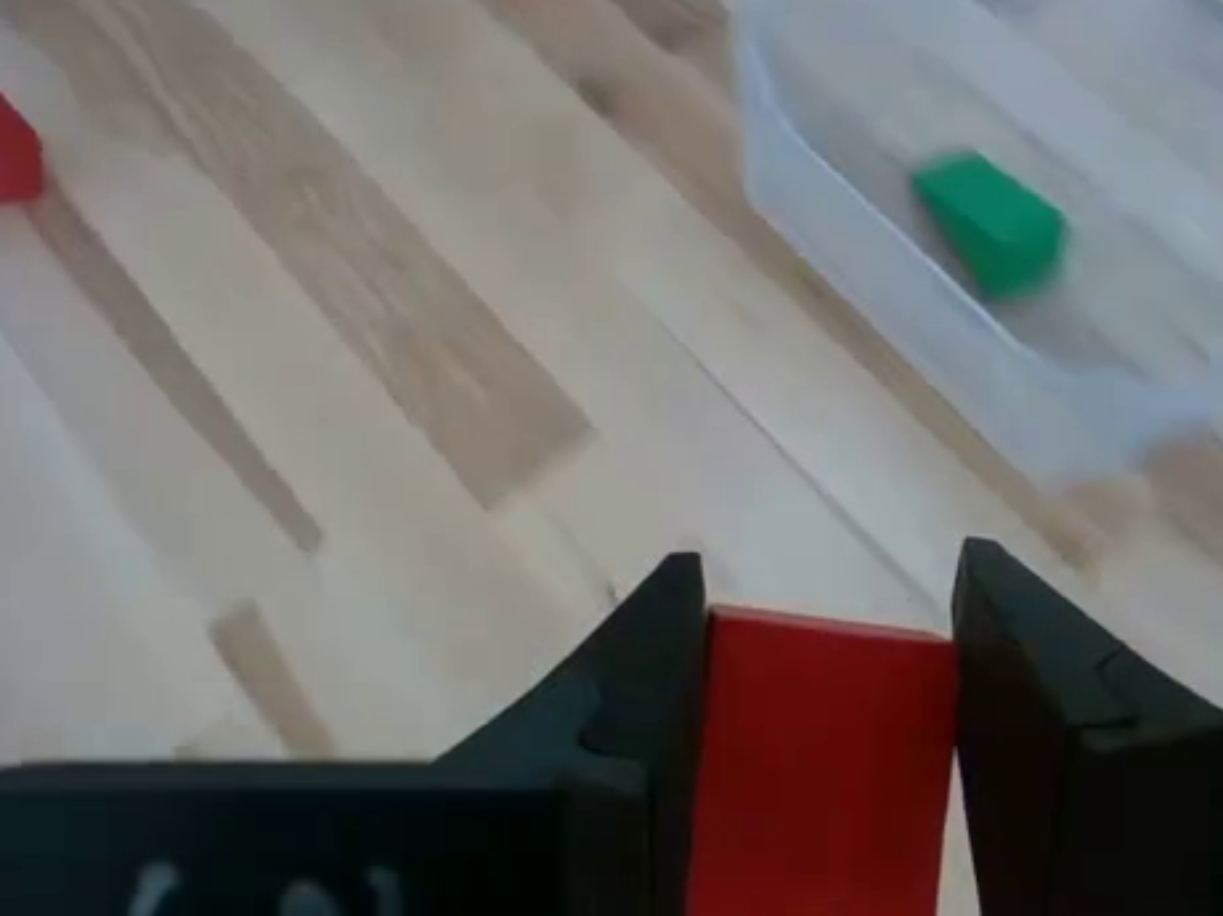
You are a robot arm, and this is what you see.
**Do you know how wide the cube @ [998, 224] is? In cm, please. Number only.**
3.6

**Could you tell me how long the cube @ [998, 224] is in the real world? In cm, please. Number only.**
6.1

**Tell me the distance between the red block @ [826, 739] and the cube @ [998, 224]. In cm, please. Number only.**
25.8

**Estimate the camera's range to the cube @ [998, 224]. In cm, please. Number only.**
30.5

